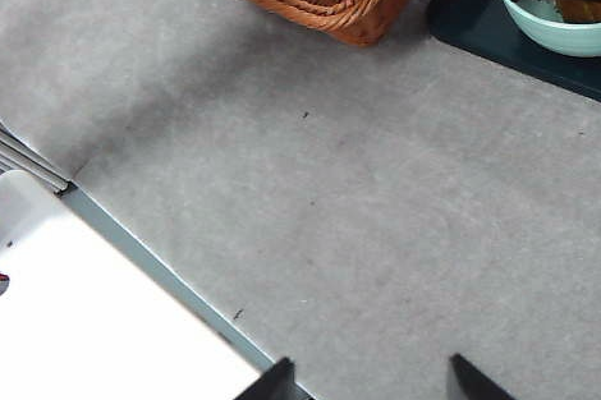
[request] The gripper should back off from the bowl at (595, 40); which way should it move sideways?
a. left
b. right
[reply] a. left
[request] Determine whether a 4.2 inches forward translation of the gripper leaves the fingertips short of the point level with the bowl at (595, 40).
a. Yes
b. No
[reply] a. Yes
